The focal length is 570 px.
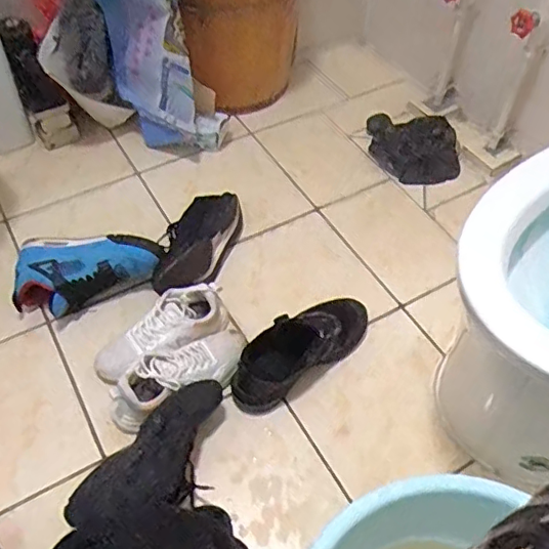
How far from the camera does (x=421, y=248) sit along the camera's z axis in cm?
117.4

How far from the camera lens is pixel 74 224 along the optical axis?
4.184 feet

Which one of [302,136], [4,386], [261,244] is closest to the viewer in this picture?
[4,386]

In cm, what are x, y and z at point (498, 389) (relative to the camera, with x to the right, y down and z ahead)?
(35.5, 18.3, 90.0)

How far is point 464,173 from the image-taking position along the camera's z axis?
1.343m

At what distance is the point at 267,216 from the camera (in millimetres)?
1246

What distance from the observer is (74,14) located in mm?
1330

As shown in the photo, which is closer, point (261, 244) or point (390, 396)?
point (390, 396)

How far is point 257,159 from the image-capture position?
1375mm

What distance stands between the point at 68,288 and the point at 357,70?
0.948m

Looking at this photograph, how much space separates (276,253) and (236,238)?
0.091 meters

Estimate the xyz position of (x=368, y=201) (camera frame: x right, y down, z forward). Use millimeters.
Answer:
(210, -164, 1274)

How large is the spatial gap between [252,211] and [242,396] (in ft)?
1.470

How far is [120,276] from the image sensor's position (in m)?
1.095

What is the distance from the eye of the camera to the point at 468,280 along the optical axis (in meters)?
0.667

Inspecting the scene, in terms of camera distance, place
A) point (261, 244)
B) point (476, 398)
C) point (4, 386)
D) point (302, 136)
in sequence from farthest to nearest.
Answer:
point (302, 136), point (261, 244), point (4, 386), point (476, 398)

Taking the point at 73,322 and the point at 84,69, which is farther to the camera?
the point at 84,69

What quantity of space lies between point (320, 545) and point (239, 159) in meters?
0.930

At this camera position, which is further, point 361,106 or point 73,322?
point 361,106

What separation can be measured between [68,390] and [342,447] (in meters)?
0.497

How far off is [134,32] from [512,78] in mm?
811

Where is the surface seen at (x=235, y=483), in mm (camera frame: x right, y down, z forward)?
(-63, 337, 913)

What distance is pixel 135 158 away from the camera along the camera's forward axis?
1.354 m
